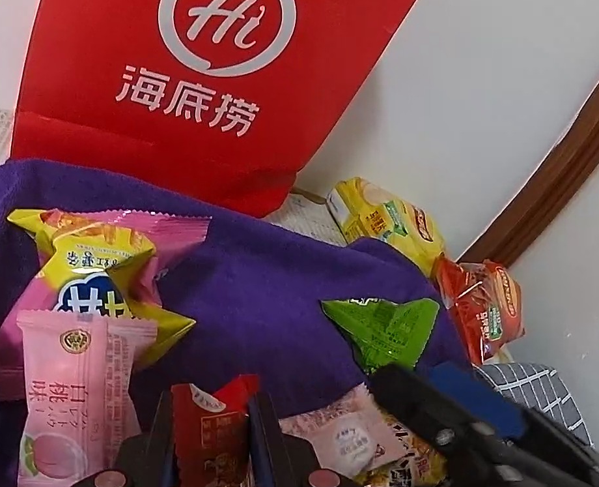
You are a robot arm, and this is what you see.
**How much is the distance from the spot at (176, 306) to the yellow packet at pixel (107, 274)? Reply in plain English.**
Measured point to point, the spot at (176, 306) and the yellow packet at pixel (107, 274) are 91 mm apart.

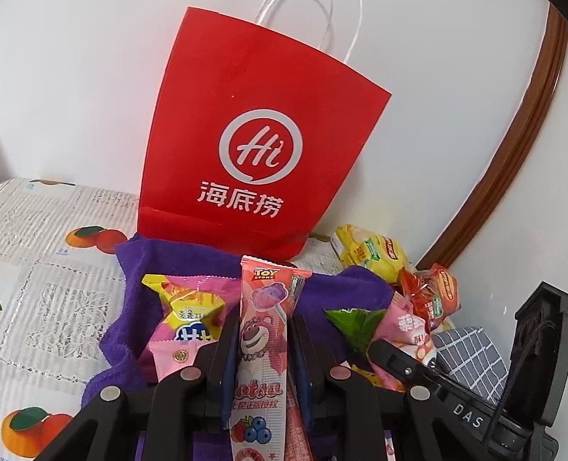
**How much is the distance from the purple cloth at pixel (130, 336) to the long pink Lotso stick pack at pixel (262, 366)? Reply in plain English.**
Measured point to point, the purple cloth at pixel (130, 336) and the long pink Lotso stick pack at pixel (262, 366) are 135 mm apart.

